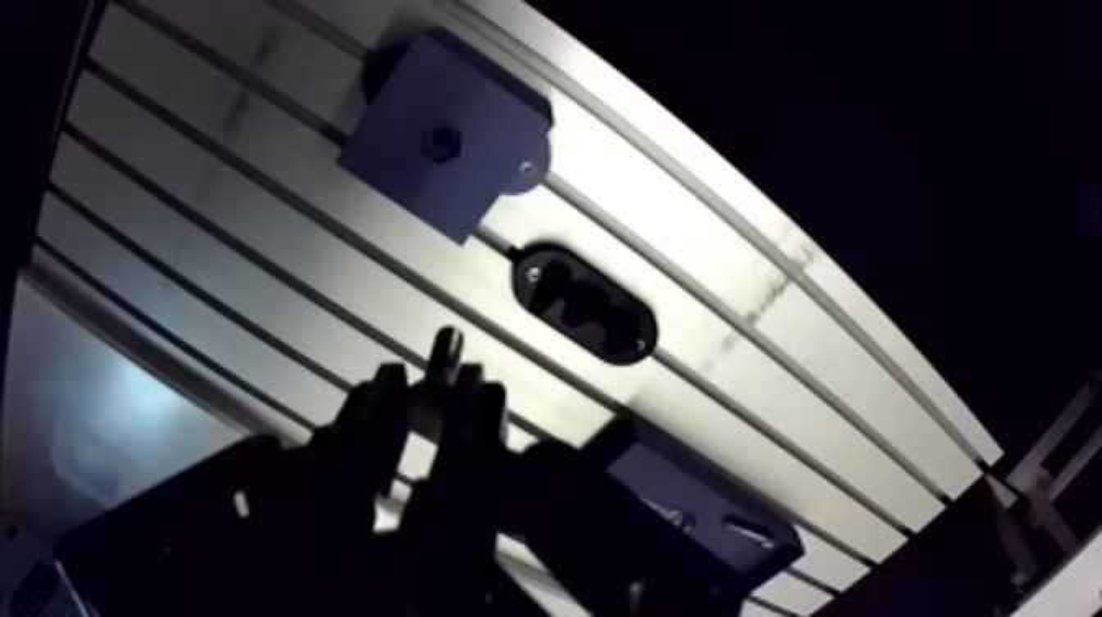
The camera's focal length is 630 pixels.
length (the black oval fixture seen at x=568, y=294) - 11 cm
